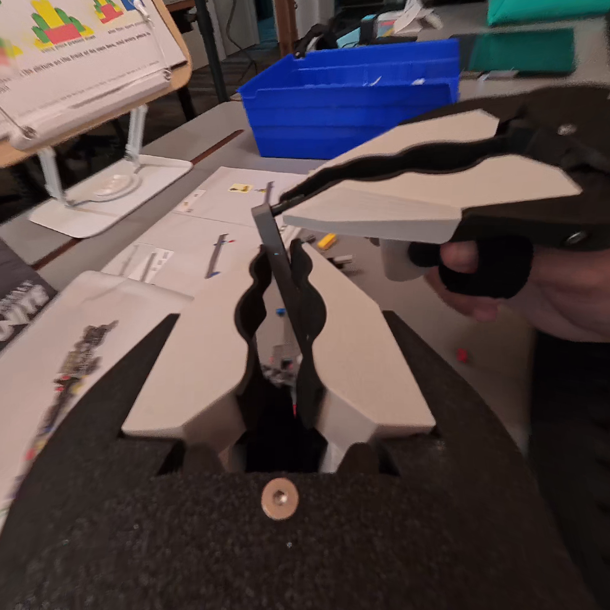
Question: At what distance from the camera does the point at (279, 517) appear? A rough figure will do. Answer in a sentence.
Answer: It's roughly 0.05 m from the lens.

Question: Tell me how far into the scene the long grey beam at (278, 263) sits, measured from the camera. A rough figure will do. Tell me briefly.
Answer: Roughly 0.14 m.

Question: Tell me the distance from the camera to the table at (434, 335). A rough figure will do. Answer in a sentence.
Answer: It's roughly 0.26 m from the lens.

